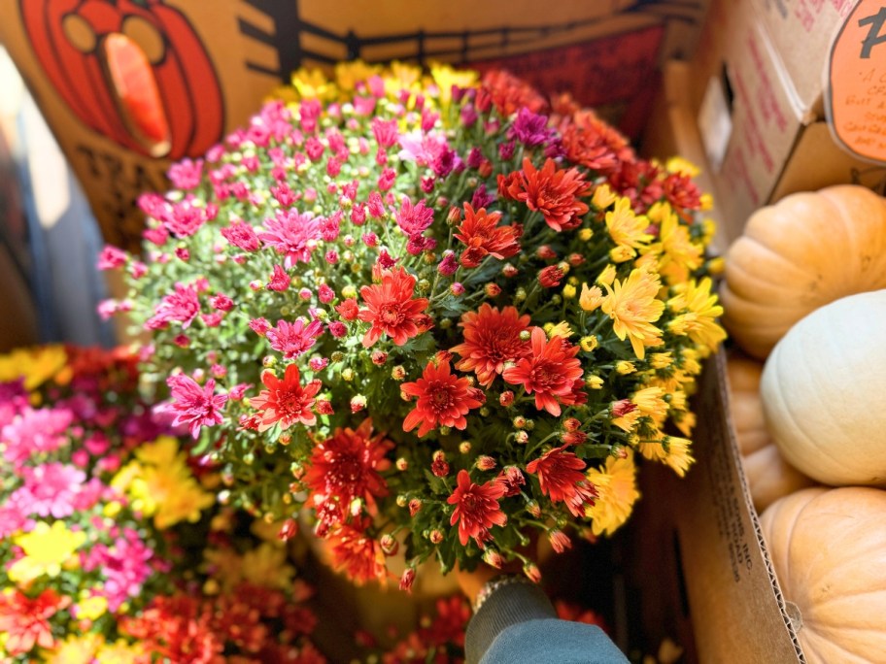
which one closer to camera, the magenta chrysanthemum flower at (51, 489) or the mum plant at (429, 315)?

The mum plant is closest.

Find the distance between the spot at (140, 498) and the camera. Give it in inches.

It's roughly 27.8 in from the lens.

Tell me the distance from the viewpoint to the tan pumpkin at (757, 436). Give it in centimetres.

It's 65.7 cm away.

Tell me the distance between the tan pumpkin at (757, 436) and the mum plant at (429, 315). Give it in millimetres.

293 mm or so.

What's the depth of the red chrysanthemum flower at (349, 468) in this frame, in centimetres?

Close to 53.6 cm.

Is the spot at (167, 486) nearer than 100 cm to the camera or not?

Yes.

